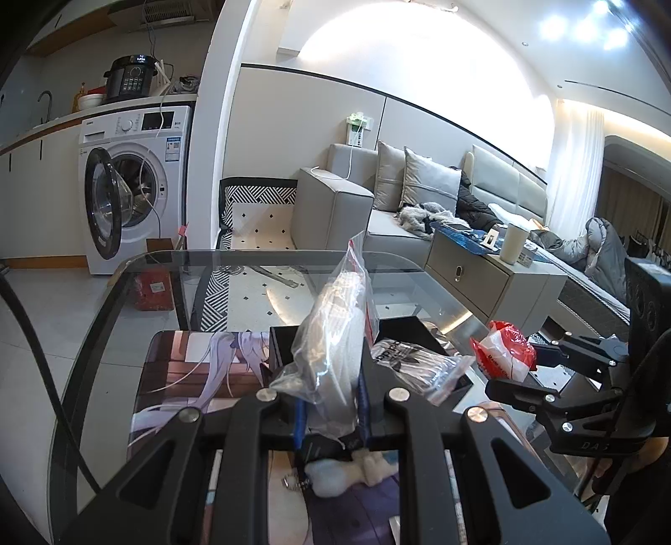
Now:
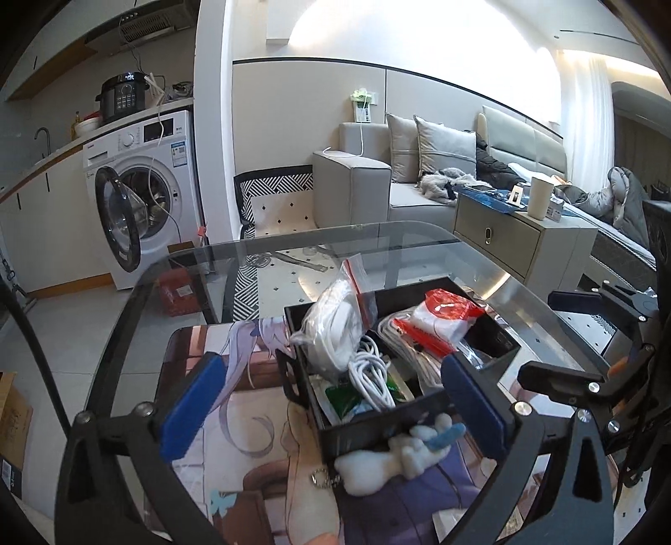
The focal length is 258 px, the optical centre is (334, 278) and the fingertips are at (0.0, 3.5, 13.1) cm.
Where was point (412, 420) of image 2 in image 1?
[375, 436]
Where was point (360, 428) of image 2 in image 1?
[328, 439]
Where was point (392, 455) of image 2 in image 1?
[354, 465]
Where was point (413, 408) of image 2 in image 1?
[378, 426]
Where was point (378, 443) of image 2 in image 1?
[342, 454]
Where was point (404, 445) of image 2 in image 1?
[366, 455]
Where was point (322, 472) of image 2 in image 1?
[293, 476]
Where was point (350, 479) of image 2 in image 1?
[318, 482]
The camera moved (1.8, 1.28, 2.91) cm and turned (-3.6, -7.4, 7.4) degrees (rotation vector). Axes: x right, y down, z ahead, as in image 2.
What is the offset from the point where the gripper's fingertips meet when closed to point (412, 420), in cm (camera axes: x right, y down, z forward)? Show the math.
Match in image 1: (375, 436)
Lens distortion: too large to triangulate
Estimated depth ~ 16.0 cm
Right of the camera ~ 5.7 cm
Down from the camera ~ 10.2 cm
From the fingertips = (right, down, depth) - fingertips = (5.7, 10.2, 16.0) - (0.0, 3.5, 13.1) = (5.7, 6.7, 2.9) cm
Between the fingers? no
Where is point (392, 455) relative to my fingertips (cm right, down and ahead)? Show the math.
Match in image 1: (354, 465)
Lens distortion: too large to triangulate
Estimated depth ~ 15.3 cm
Right of the camera ~ 4.2 cm
Down from the camera ~ 12.9 cm
From the fingertips = (right, down, depth) - fingertips = (4.2, 12.9, 15.3) - (0.0, 3.5, 13.1) = (4.2, 9.4, 2.2) cm
Between the fingers? no
